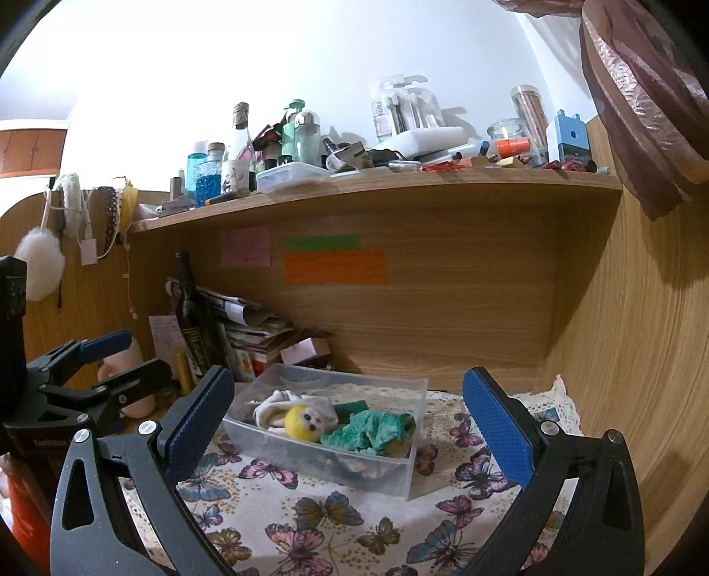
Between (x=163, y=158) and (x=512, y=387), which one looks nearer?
(x=512, y=387)

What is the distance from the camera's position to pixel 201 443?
2.90 inches

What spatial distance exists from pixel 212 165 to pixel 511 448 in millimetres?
471

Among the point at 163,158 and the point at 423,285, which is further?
the point at 163,158

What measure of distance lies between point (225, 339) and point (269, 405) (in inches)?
8.15

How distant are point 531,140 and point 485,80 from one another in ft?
0.902

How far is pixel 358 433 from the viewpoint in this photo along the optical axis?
0.896 feet

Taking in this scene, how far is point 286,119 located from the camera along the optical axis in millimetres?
419

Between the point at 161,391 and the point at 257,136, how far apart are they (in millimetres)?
566

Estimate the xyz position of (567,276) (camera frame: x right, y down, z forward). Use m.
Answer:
(0.347, -0.028, 0.331)

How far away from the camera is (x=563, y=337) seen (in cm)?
33.8

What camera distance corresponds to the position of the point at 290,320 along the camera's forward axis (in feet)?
1.875

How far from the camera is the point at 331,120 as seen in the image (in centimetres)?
47.7

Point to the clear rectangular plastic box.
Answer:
[310,461]

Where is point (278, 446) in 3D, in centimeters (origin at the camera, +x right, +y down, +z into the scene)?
(-8.4, 18.1, 28.1)

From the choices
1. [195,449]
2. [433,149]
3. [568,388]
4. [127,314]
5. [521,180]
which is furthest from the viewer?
[127,314]

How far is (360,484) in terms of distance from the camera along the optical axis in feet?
0.855

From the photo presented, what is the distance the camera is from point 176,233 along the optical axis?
0.540m
